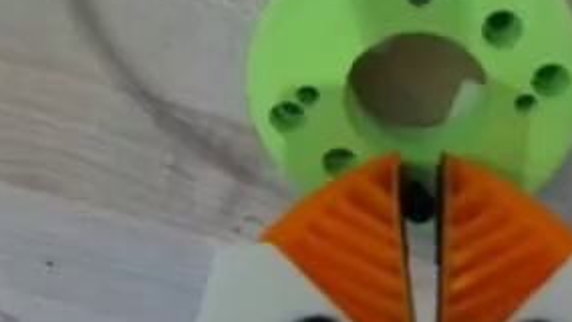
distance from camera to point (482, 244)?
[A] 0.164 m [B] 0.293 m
A
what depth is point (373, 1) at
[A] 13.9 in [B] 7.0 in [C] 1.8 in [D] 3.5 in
B
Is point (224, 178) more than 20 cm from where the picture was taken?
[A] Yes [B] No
A
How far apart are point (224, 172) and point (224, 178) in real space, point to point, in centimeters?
0.2 cm
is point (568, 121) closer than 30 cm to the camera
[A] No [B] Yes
B
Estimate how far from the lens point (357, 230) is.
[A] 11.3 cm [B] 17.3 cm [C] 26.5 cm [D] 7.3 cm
B
